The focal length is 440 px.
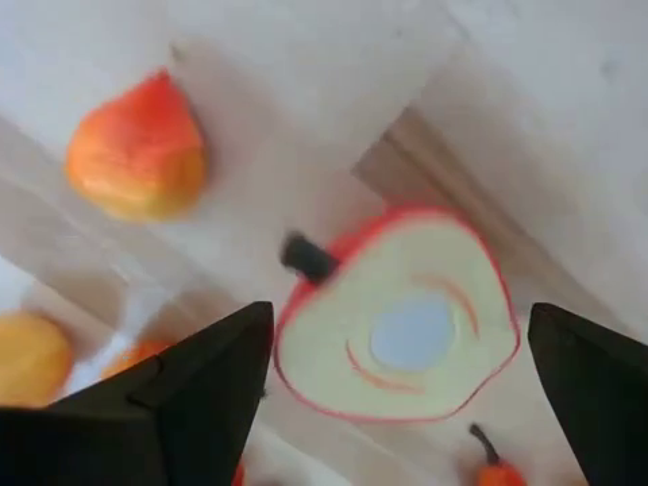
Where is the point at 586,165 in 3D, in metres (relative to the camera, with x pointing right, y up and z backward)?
(0.069, 0.020, -0.109)

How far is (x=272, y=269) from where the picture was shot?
0.132 metres

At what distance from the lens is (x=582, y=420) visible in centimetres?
8.0

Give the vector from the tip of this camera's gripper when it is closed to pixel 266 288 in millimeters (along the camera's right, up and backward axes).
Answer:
(-37, 6, -27)

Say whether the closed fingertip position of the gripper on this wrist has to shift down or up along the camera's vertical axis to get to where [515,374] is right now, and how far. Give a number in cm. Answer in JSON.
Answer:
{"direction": "down", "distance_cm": 2.3}

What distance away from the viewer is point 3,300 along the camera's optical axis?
0.484 feet

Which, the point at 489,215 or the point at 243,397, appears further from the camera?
the point at 489,215

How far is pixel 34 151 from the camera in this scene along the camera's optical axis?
4.96 inches

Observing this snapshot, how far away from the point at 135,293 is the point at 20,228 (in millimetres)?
37

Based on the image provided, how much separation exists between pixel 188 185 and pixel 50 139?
1.91 inches

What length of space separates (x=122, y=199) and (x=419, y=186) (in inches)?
2.82

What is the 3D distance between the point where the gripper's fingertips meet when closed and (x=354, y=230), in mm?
30

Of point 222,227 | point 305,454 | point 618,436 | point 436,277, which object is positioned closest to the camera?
point 618,436

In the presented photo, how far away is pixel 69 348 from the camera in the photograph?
0.143 metres

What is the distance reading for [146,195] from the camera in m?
0.098

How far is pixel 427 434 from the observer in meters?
0.151

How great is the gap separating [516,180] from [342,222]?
0.048 m

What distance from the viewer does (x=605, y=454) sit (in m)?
0.074

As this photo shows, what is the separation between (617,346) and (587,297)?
0.178 feet

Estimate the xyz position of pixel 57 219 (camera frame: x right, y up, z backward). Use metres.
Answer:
(-0.077, 0.007, -0.133)

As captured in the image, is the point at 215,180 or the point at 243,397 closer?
the point at 243,397

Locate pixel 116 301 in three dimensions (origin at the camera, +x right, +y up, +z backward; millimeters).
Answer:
(-64, -18, -143)

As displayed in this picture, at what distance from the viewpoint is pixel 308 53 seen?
0.352 feet

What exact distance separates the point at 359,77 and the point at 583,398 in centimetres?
8.6

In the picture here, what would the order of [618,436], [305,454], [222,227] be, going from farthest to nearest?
[305,454]
[222,227]
[618,436]

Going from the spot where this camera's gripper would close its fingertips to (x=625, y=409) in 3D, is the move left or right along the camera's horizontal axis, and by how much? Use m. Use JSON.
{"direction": "right", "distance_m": 0.030}
